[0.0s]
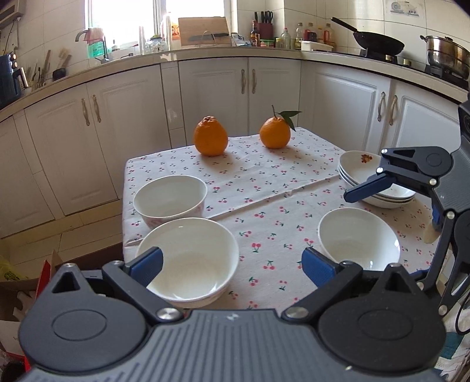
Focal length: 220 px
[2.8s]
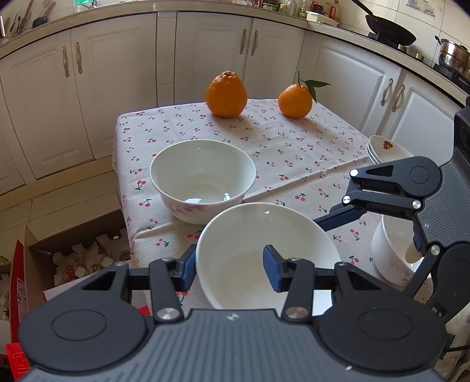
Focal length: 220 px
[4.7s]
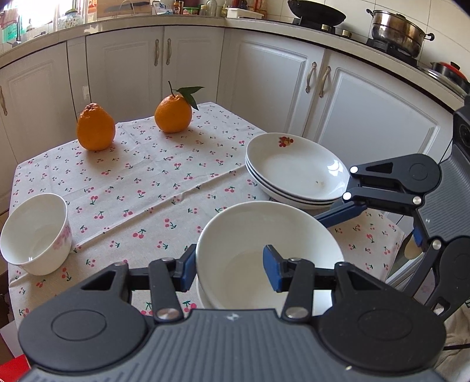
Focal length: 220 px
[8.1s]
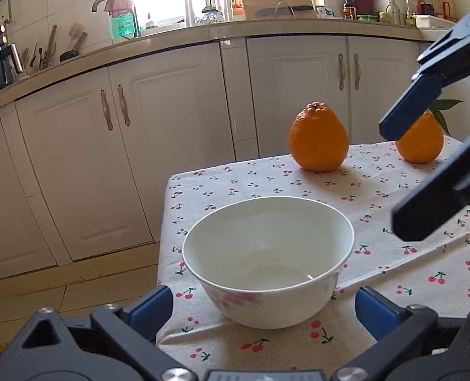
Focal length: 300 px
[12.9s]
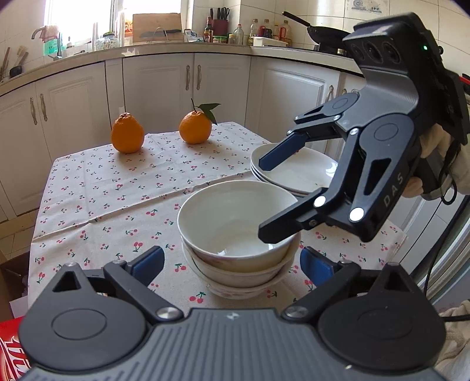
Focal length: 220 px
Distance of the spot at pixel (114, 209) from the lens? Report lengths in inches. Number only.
12
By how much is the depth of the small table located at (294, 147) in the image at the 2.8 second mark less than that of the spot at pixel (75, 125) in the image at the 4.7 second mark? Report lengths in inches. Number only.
16
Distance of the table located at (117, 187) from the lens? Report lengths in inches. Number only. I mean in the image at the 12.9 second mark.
14
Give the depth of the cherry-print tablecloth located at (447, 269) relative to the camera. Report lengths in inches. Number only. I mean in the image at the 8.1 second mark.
8
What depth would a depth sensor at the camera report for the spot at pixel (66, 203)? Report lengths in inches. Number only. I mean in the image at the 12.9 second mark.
12
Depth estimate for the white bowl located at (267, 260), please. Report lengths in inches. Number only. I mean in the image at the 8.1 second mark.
9
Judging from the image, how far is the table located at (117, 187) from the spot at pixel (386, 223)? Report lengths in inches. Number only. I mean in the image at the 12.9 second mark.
20
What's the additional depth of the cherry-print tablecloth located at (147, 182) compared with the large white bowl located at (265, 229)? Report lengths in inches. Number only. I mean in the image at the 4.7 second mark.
5
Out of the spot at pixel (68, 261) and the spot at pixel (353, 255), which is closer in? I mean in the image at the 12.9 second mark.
spot at pixel (68, 261)
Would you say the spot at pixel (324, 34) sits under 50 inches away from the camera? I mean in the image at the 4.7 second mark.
Yes.
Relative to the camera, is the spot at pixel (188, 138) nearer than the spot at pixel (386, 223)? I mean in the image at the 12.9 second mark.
No.
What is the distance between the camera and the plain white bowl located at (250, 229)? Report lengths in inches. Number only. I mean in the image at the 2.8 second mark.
7
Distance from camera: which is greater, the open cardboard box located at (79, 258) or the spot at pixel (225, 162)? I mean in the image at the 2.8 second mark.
open cardboard box located at (79, 258)
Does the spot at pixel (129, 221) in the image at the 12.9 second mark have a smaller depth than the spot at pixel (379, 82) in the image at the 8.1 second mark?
Yes.
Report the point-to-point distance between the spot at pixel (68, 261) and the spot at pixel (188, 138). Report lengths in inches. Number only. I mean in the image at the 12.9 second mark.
15
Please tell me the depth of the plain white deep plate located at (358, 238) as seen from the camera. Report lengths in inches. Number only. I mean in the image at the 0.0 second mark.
11
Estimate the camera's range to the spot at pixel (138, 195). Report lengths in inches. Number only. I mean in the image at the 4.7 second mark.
12
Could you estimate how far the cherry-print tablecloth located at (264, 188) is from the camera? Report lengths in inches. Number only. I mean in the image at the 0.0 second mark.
16
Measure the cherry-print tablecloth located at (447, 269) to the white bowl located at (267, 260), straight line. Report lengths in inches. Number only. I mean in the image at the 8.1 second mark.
6
